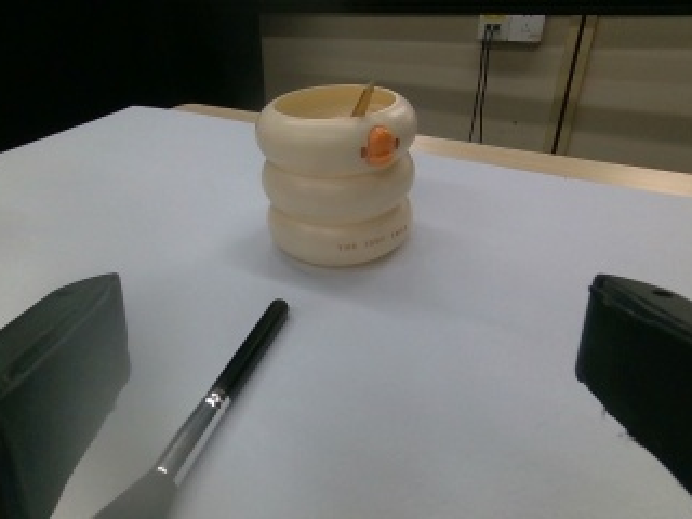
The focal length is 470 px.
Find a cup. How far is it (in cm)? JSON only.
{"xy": [338, 165], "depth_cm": 26.8}
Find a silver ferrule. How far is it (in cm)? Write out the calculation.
Position in the image: (189, 440)
Edge pixels: (167, 474), (222, 392)
Apparent size = sqrt((222 - 167)**2 + (474 - 392)**2) = 99 px
Physical size ~ 4.1 cm
Distance = focal length * physical size / apparent size = 470 * 4.1 / 99 = 19.5 cm
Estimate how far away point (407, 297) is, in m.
0.285
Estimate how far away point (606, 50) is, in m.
1.268
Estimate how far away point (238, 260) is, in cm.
33.1
